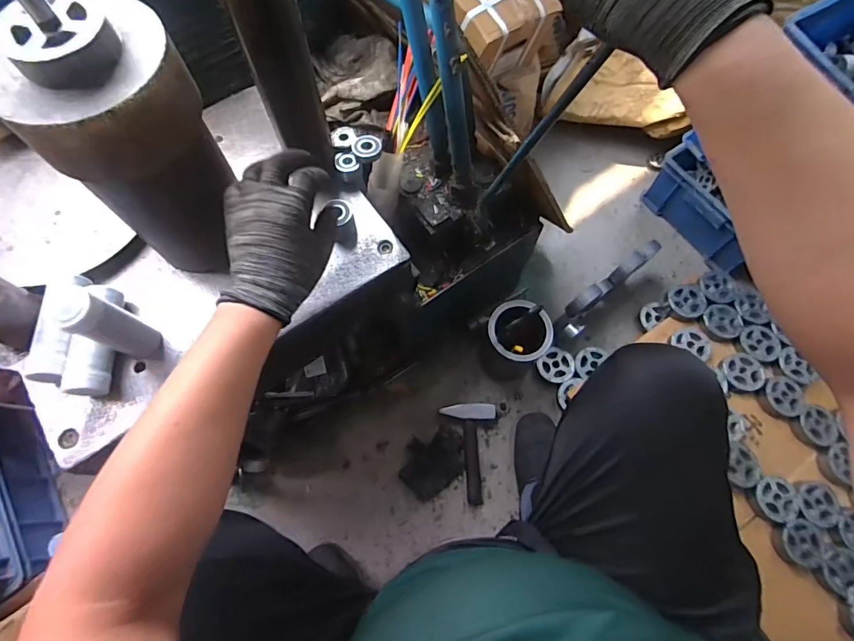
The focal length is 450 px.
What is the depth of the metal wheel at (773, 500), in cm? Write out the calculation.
Edges: (776, 477), (776, 523)
Physical span ≈ 8.4 cm
Apparent span = 523 - 477 = 46 px
Depth = focal length · physical span / apparent span = 450 · 8.4 / 46 = 82.2 cm
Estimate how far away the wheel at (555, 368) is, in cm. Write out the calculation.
Edges: (535, 366), (575, 366)
Physical span ≈ 8.5 cm
Apparent span = 575 - 535 = 40 px
Depth = focal length · physical span / apparent span = 450 · 8.5 / 40 = 95.6 cm
